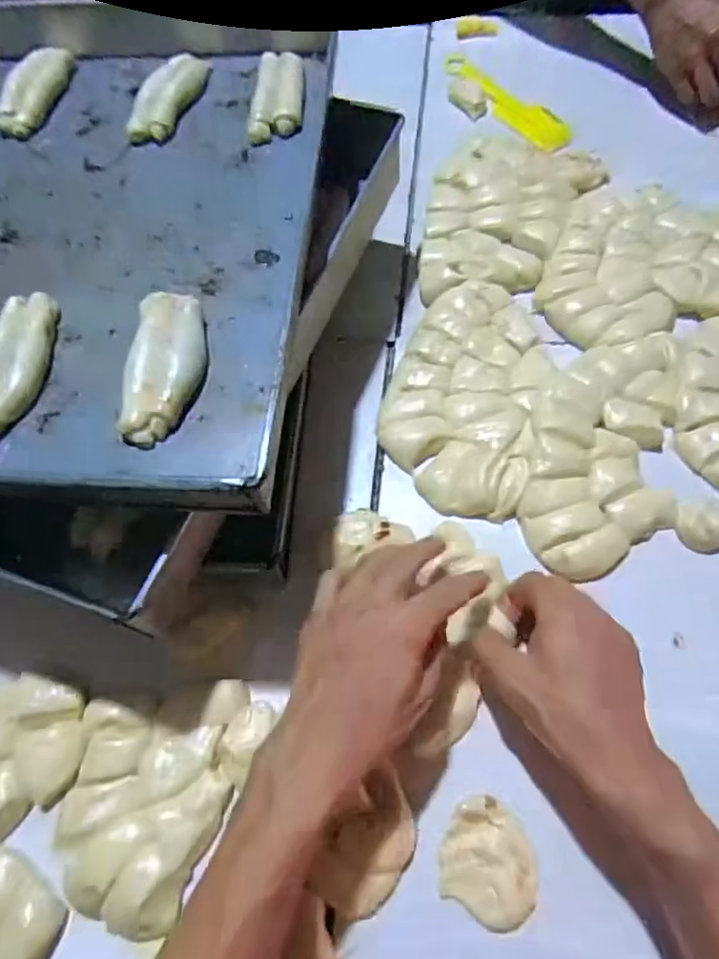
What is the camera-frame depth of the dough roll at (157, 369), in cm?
38.2
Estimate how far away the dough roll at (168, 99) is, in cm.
51.0
